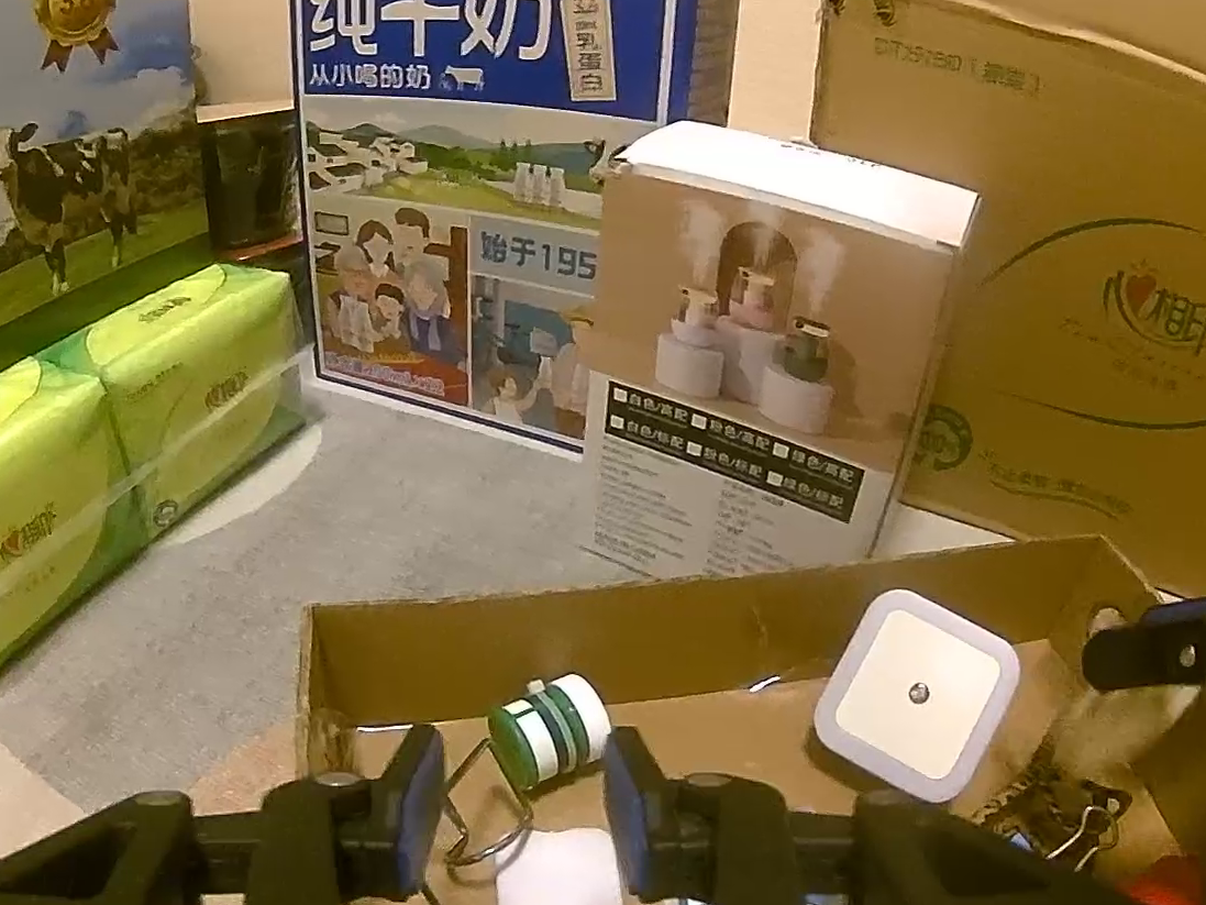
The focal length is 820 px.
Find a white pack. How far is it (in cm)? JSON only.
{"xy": [562, 898], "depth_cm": 23.4}
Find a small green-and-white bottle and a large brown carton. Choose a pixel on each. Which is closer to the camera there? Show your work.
Small green-and-white bottle: at (551, 728), depth ≈ 26.4 cm
Large brown carton: at (1155, 288), depth ≈ 29.3 cm
Depths: 26.4 < 29.3
Closer: small green-and-white bottle
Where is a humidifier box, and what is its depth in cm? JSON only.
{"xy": [771, 365], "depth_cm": 28.4}
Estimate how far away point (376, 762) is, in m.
0.28
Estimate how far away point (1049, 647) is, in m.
0.33
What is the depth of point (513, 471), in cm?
43.6
